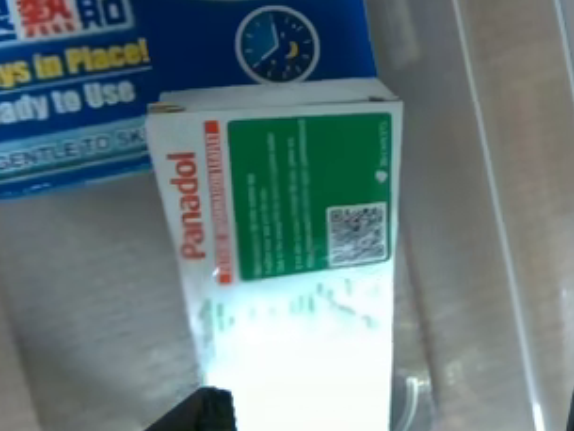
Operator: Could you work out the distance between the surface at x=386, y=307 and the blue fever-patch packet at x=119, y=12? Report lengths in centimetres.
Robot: approx. 9.2 cm
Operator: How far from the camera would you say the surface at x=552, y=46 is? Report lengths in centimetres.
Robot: approx. 19.6 cm
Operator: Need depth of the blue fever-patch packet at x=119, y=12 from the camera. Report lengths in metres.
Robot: approx. 0.148 m
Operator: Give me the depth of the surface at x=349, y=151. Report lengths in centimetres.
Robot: approx. 12.7 cm
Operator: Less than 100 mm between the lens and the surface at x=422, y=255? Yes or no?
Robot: no
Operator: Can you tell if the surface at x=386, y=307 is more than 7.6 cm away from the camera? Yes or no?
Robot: yes
